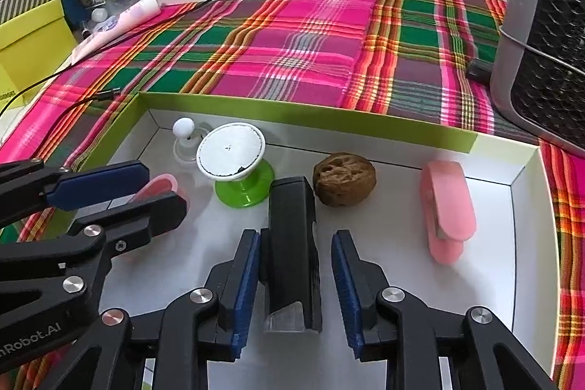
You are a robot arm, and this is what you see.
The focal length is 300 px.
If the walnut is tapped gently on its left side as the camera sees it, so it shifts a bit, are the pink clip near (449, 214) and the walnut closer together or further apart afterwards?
closer together

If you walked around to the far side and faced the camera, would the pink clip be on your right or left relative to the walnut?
left

